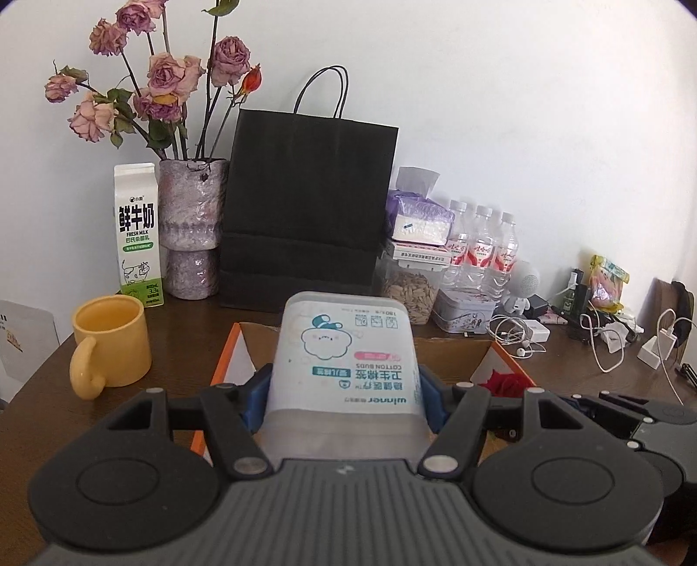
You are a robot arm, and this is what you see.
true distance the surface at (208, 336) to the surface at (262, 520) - 44 centimetres.
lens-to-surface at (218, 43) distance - 31 centimetres.
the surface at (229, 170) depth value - 46 centimetres.
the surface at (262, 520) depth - 4 centimetres.
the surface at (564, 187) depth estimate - 62 centimetres.
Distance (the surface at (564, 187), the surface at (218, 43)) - 77 centimetres.
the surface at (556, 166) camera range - 60 centimetres.
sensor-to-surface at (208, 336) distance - 44 centimetres.
